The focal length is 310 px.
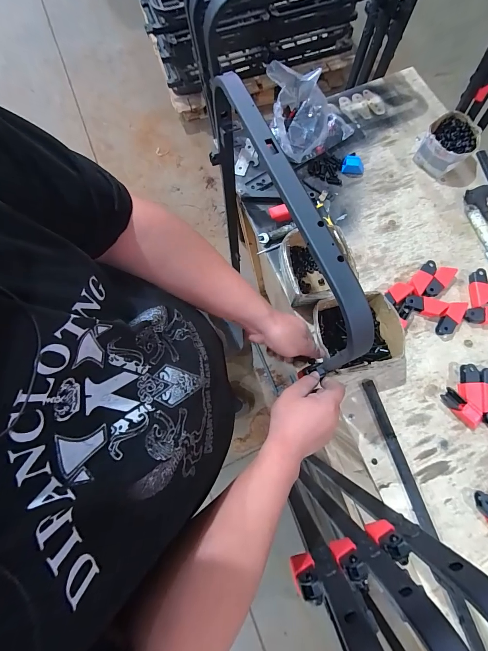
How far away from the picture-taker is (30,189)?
23.4 centimetres

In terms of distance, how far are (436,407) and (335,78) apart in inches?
83.45

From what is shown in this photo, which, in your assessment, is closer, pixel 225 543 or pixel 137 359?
pixel 137 359

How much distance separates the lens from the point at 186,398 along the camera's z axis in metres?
0.324

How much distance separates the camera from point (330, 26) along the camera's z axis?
4.944 ft

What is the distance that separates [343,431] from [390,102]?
36.10 inches

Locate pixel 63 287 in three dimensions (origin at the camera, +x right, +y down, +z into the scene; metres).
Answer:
(-0.128, -0.031, 0.233)

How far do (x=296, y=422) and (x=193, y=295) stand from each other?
0.218 meters

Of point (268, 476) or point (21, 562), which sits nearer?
point (21, 562)

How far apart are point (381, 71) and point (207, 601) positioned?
46.01 inches

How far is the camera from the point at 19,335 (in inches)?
8.06

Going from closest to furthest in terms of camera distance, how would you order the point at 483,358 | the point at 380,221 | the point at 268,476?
the point at 268,476 < the point at 483,358 < the point at 380,221

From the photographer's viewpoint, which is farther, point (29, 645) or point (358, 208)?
point (358, 208)

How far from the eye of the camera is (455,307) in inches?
23.93

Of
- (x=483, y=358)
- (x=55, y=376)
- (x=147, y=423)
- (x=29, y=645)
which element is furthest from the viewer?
(x=483, y=358)

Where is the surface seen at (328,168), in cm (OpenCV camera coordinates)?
(22.1, -40.7, 72.0)

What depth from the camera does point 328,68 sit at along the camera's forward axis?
1.669 meters

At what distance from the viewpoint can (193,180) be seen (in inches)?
68.34

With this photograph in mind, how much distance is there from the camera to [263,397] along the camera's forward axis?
139.6 centimetres

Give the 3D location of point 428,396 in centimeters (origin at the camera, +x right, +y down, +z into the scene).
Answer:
(37.6, 13.7, 60.6)

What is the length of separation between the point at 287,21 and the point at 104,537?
2.133 metres

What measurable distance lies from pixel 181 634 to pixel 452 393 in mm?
553

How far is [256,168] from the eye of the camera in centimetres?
74.9
